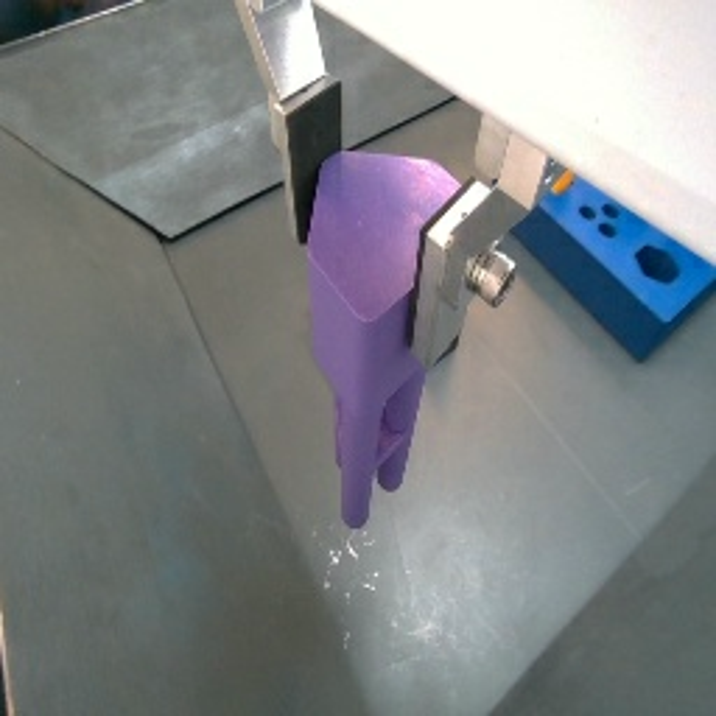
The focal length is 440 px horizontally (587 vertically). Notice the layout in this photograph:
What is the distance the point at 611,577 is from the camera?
35.5 cm

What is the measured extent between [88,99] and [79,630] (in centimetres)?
47.1

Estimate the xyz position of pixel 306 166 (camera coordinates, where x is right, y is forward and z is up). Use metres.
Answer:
(-0.014, 0.143, 0.047)

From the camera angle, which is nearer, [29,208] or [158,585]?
[158,585]

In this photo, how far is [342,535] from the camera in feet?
1.238

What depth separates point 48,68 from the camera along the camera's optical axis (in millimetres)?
497

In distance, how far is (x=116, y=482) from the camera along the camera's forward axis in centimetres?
29.4

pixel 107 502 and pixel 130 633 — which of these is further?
pixel 107 502

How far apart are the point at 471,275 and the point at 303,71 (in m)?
0.070

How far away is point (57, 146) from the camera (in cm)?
49.9

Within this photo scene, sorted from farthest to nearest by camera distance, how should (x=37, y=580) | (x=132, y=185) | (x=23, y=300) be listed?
(x=132, y=185), (x=23, y=300), (x=37, y=580)

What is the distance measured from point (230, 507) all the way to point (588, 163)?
1.069 feet

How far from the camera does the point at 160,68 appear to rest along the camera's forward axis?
21.06 inches

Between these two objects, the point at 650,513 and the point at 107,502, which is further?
the point at 650,513

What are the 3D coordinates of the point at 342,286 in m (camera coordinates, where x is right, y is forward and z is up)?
(-0.002, 0.122, 0.015)

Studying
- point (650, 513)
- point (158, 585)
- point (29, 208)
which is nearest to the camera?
point (158, 585)

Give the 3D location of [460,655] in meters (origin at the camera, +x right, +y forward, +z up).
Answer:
(0.085, 0.333, -0.172)

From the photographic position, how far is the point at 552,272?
1.678 feet

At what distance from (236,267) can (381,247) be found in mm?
427

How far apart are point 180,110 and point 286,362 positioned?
11.41 inches

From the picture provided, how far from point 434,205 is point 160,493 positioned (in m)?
0.262

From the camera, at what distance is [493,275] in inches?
4.10

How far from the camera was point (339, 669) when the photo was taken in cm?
31.6
